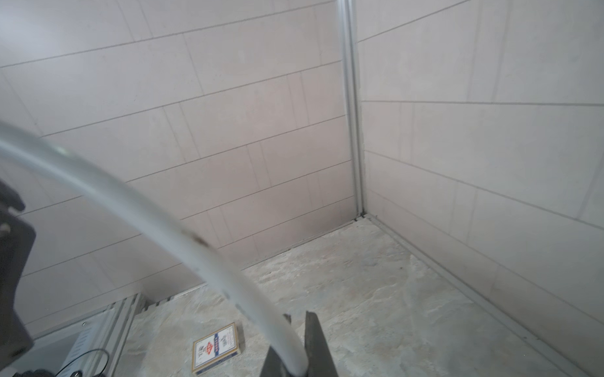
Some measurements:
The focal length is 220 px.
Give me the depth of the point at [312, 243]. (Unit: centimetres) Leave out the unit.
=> 65.7
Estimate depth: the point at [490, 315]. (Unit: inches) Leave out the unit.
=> 15.2
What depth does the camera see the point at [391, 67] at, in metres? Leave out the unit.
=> 0.480
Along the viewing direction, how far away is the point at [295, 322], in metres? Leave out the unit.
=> 0.454
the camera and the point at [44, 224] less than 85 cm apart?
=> Yes
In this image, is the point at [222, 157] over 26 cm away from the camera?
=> Yes
